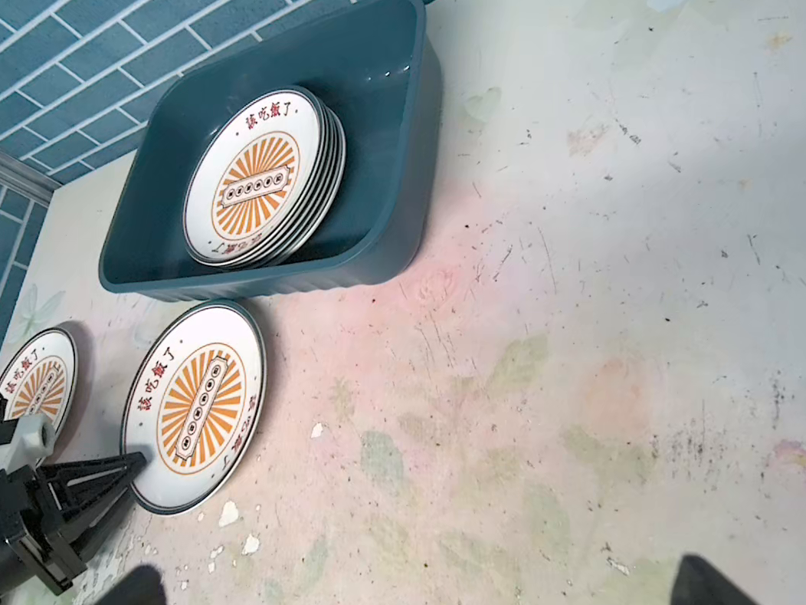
Q1. What is the distance that the fingertips are from the plastic bin near x=401, y=144? Measure in centimeters. No need to be exact. Don't use digits.
A1. Thirty-two centimetres

